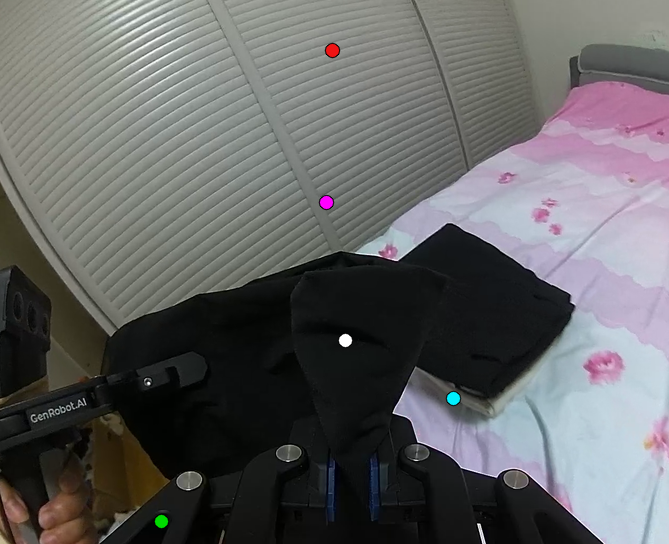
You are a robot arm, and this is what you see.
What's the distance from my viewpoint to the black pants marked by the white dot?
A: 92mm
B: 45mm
A
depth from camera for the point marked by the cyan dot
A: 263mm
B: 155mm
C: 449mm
C
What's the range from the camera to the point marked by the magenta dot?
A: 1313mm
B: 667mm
A
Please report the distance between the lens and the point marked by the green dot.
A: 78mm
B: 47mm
B
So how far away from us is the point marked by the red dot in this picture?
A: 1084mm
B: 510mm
A
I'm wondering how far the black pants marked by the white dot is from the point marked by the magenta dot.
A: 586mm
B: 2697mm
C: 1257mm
C
